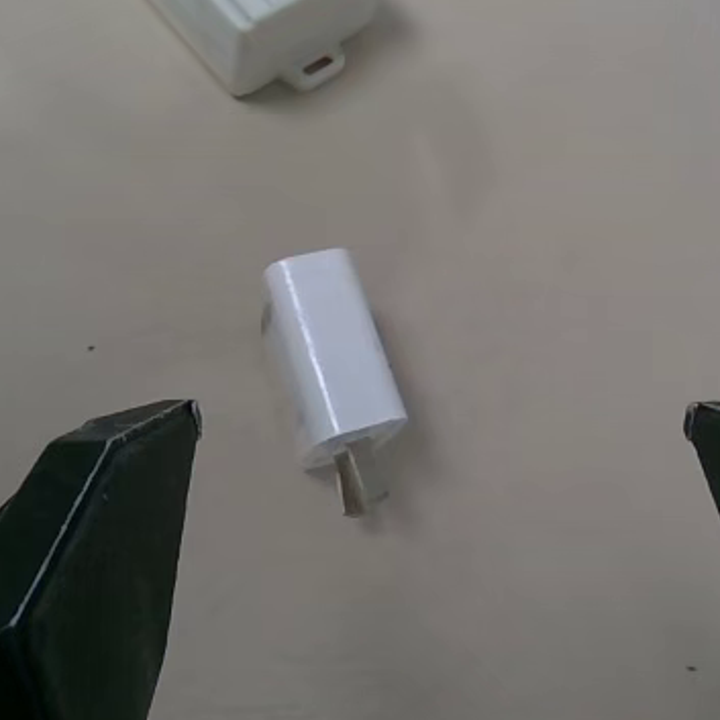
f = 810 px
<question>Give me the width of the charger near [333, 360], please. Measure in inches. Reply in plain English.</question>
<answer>I'd put it at 1.1 inches.</answer>
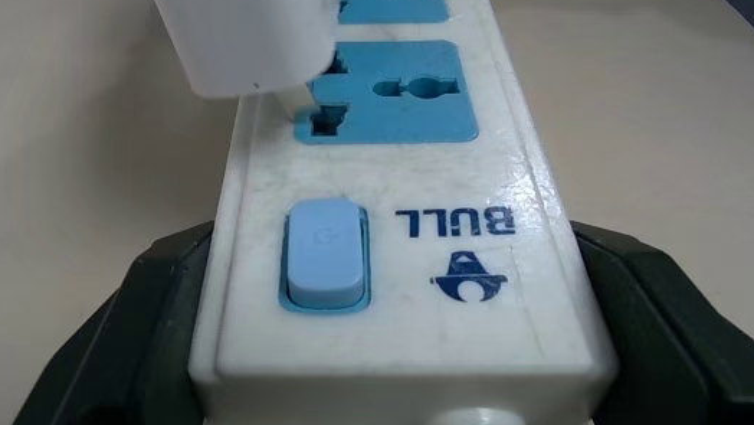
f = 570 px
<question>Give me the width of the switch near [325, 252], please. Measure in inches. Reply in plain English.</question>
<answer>I'd put it at 0.5 inches.</answer>
